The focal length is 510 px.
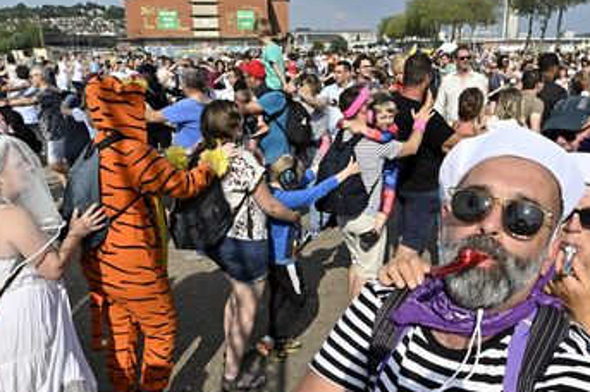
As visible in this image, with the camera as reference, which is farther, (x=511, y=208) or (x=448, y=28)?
(x=448, y=28)

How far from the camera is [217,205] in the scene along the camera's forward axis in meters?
3.43

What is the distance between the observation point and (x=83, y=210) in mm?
3018

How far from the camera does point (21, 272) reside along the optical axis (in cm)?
264

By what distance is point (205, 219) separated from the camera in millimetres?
3420

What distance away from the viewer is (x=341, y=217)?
14.5 ft

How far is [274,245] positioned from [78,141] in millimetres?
4518

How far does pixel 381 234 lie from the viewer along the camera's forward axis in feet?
14.3

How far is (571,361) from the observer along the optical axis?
46.4 inches

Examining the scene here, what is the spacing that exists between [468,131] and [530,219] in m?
4.08

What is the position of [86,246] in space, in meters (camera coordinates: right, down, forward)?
(-1.24, 0.30, 3.07)

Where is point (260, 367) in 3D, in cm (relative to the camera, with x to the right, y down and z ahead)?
(-27, 136, 411)

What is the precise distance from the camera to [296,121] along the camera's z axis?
6530mm

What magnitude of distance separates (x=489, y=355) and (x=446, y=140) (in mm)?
3370

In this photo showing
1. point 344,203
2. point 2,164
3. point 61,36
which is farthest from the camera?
point 61,36

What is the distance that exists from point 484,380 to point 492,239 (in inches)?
13.6

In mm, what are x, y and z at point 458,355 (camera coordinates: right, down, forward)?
(406, 394, 1276)

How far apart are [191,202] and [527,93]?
469 centimetres

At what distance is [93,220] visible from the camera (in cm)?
294

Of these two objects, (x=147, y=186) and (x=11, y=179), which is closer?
(x=11, y=179)

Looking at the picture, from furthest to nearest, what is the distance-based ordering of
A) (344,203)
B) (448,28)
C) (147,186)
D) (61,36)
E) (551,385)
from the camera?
(61,36), (448,28), (344,203), (147,186), (551,385)

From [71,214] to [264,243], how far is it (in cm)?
126

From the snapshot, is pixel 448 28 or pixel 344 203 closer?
pixel 344 203
